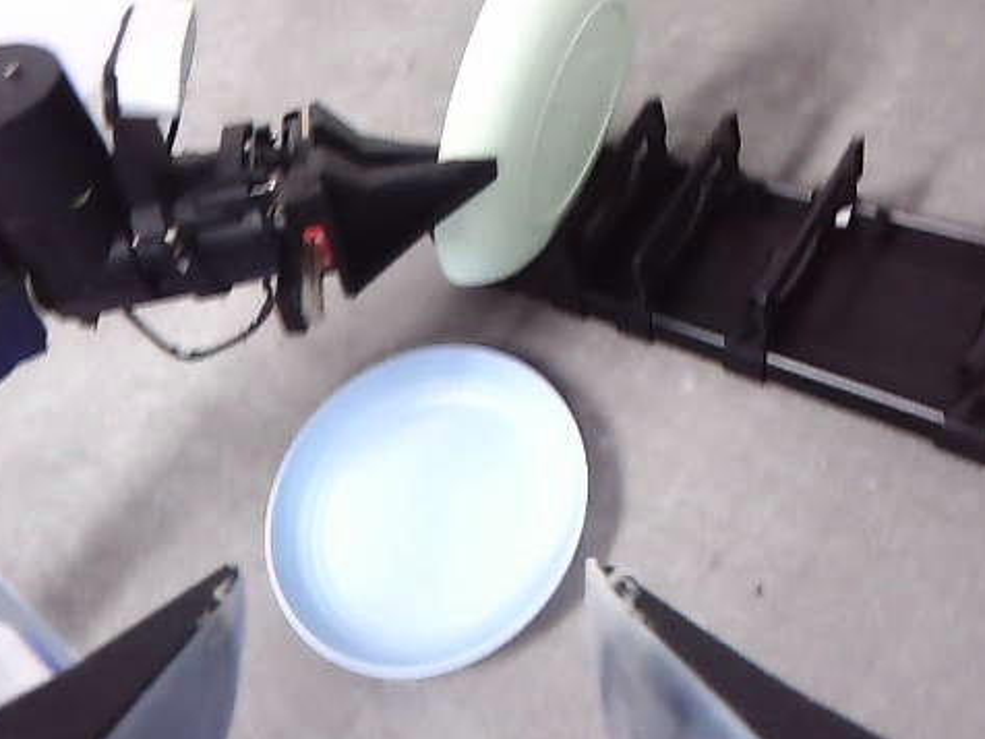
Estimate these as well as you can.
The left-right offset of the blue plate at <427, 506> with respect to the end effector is 0.3 cm to the left.
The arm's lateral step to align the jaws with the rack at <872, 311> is 23.2 cm to the right.
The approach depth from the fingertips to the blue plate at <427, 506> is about 39.0 cm.
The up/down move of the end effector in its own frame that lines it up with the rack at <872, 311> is 5.9 cm down.
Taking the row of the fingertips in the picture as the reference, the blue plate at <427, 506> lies above it.
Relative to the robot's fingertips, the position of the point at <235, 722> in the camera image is lower.
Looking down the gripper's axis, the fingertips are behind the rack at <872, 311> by 37.5 cm.
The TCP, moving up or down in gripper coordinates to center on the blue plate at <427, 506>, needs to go 18.2 cm down.
